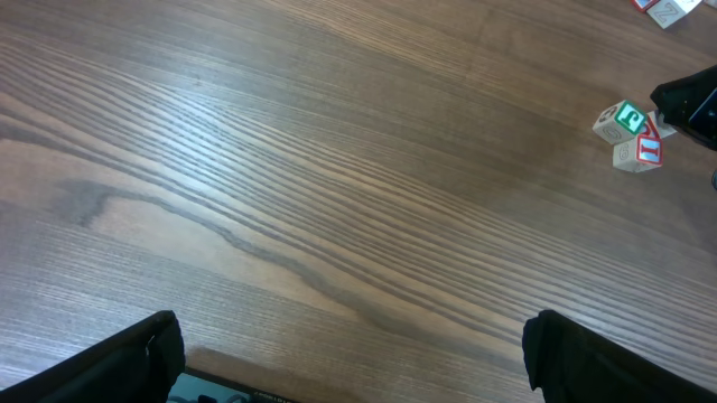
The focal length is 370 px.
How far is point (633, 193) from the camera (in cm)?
38.5
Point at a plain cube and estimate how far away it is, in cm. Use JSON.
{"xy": [670, 16], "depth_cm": 41.5}
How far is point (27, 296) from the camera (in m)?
0.306
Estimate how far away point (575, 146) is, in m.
0.387
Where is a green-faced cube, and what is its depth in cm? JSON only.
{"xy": [618, 127], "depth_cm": 37.0}
